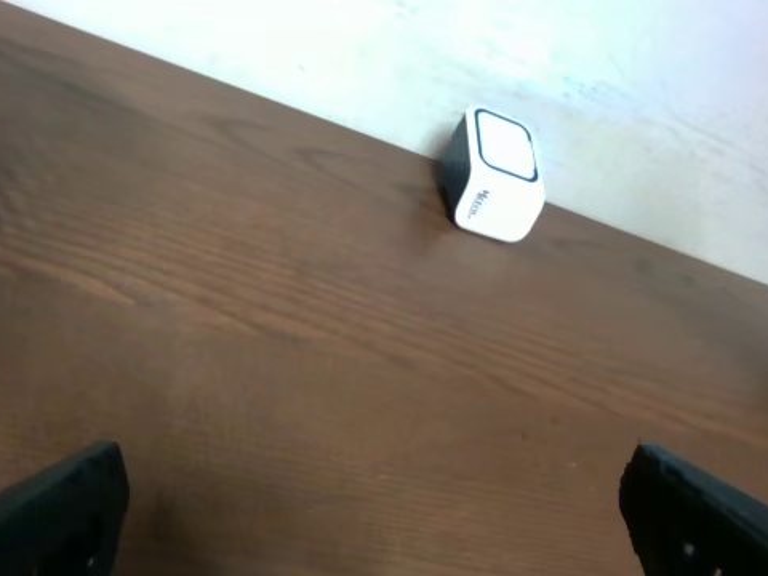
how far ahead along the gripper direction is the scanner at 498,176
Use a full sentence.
The axial distance from the jaws to the scanner at 498,176 is 42.5 centimeters.
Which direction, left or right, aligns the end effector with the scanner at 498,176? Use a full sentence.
In the photo, the scanner at 498,176 is found to the right of the gripper.
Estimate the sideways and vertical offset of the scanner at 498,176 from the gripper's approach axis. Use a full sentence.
The in-plane displacement from the gripper axis to the scanner at 498,176 amounts to 12.2 centimeters right and 5.0 centimeters down.
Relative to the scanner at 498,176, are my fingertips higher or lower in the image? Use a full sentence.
The fingertips are lower in the image.
